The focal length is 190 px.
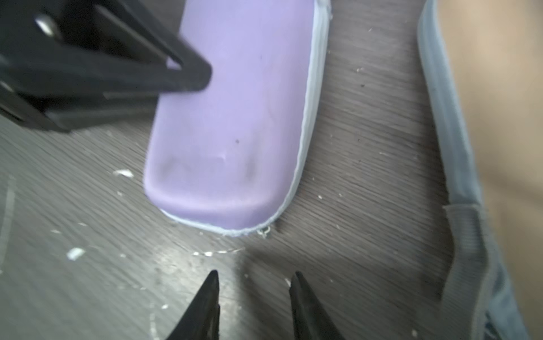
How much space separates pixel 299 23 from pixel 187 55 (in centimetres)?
6.0

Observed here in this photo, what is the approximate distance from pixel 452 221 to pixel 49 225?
0.250m

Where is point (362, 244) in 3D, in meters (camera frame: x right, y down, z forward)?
(0.053, 0.036, 0.100)

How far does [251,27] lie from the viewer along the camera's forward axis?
10.3 cm

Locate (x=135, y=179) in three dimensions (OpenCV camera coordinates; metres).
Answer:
(-0.090, 0.005, 0.136)

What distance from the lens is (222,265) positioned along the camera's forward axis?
0.111 metres

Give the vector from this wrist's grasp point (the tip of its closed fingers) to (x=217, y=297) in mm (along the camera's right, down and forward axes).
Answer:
(-20, 0, -12)

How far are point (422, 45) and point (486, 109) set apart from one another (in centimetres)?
4.4

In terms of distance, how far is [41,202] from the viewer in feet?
0.481

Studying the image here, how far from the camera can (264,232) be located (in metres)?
0.111

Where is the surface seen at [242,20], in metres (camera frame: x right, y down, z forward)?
(-0.011, -0.078, 0.105)

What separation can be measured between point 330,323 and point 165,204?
78 mm

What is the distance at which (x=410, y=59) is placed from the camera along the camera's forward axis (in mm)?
118

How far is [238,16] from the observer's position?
0.348 feet

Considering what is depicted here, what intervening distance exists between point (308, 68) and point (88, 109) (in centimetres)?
11.5

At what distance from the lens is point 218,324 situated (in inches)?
3.40

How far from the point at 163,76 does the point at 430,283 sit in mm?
158

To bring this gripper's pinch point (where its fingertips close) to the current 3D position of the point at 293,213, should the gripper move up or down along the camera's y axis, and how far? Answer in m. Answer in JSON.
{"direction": "up", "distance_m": 0.028}

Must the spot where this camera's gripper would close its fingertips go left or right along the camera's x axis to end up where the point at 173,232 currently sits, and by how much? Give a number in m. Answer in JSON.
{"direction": "left", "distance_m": 0.058}

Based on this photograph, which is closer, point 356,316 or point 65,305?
point 356,316

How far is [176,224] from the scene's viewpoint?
0.402 ft

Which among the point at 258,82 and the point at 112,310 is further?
the point at 112,310

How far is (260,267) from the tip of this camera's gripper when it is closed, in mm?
12

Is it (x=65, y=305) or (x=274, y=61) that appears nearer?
(x=274, y=61)

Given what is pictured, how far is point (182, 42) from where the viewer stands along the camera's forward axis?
97 millimetres
